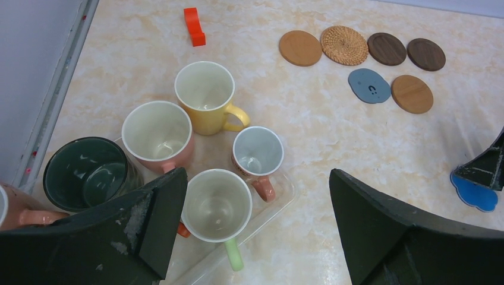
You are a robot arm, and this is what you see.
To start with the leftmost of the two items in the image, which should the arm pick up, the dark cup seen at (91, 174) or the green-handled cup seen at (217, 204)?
The dark cup

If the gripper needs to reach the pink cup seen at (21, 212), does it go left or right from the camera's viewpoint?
Left

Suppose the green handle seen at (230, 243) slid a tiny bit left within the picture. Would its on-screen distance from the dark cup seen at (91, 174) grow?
No

